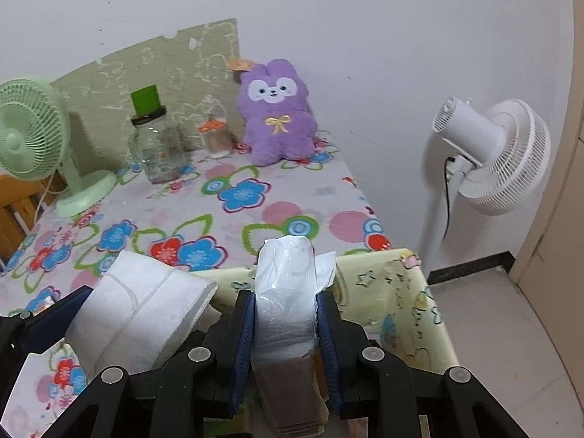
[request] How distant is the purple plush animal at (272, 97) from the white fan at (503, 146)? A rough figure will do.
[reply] 19 in
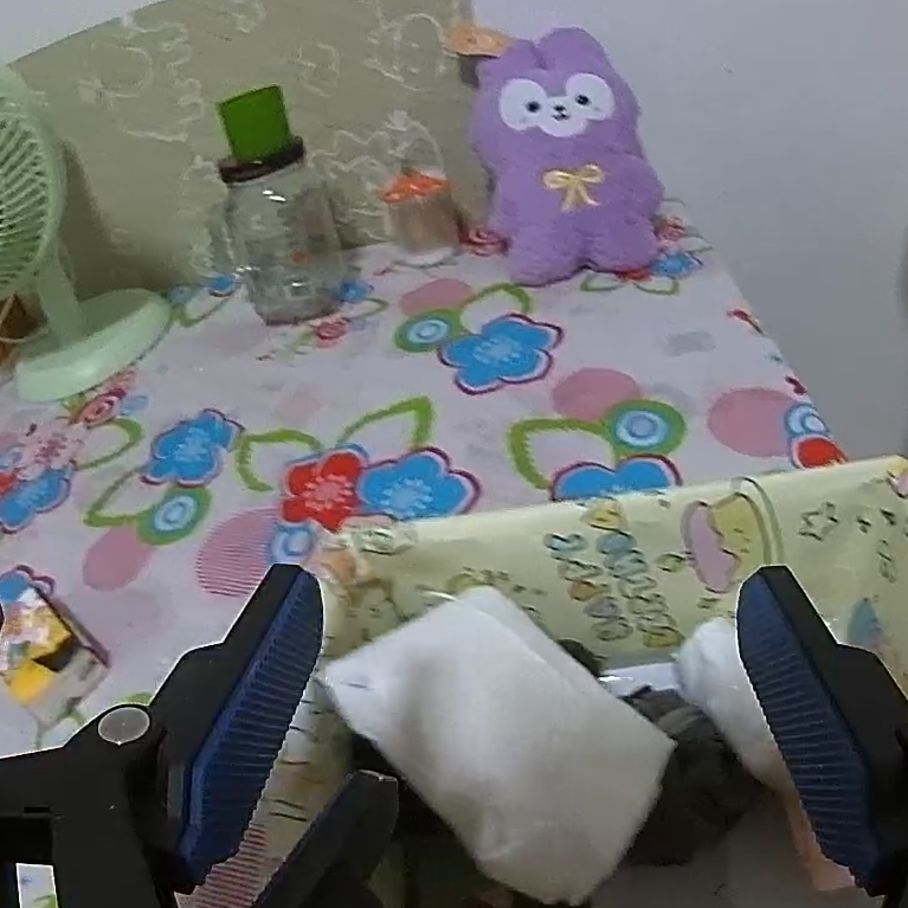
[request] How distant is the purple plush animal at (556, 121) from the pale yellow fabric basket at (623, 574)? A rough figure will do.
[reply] 16 in
